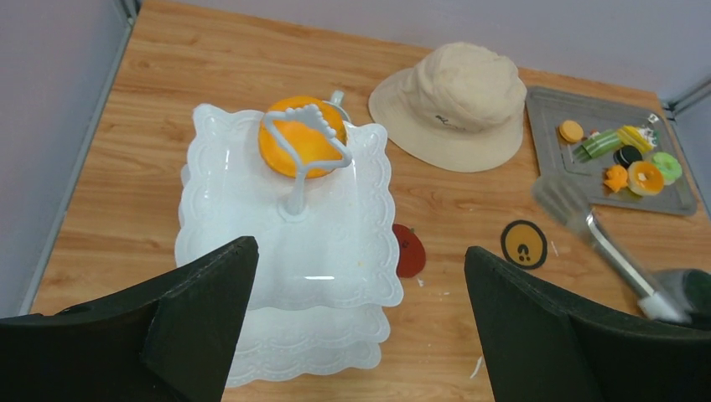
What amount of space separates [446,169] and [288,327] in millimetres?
395

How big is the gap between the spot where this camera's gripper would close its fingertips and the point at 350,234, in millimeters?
113

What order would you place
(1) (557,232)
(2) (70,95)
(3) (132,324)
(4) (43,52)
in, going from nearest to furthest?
(3) (132,324), (4) (43,52), (2) (70,95), (1) (557,232)

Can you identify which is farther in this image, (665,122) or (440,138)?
(665,122)

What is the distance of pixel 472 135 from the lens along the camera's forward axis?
61.9cm

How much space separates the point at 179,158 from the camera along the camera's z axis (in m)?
0.524

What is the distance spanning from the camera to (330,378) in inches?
17.78

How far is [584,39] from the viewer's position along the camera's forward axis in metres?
0.706

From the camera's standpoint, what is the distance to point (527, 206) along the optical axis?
0.627m

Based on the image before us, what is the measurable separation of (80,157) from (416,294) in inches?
21.08

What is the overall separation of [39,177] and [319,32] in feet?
1.628

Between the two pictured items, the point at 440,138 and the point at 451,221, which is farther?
the point at 440,138

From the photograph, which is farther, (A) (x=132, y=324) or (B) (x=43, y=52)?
(B) (x=43, y=52)

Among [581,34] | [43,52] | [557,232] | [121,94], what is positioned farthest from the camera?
[581,34]

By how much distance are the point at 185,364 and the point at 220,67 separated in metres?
0.612

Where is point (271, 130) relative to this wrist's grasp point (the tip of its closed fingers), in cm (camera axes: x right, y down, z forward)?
(-4.5, -5.6, 3.3)

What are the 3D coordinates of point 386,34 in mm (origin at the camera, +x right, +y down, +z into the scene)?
(48, -330, 698)

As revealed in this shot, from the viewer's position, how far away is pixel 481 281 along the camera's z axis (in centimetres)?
12.7

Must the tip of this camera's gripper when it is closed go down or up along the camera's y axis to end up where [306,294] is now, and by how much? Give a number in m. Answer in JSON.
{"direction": "down", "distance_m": 0.039}

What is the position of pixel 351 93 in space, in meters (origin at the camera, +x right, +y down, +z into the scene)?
(-0.018, -0.198, 0.641)

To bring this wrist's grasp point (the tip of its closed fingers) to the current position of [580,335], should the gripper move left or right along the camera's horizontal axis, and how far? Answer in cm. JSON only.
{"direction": "right", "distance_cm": 4.3}

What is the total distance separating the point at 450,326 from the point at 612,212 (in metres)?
0.405

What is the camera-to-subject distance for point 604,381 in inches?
2.48

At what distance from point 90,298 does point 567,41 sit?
0.901 metres

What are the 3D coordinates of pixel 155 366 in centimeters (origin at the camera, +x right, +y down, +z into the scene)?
(-4.4, 3.5, 7.7)

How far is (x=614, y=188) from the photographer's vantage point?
0.679m

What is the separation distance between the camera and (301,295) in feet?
0.760
